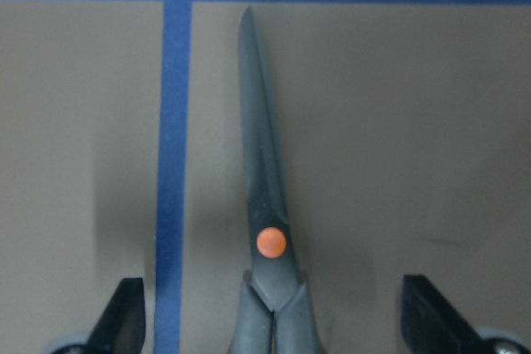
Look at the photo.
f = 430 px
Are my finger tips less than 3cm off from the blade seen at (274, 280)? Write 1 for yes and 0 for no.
1
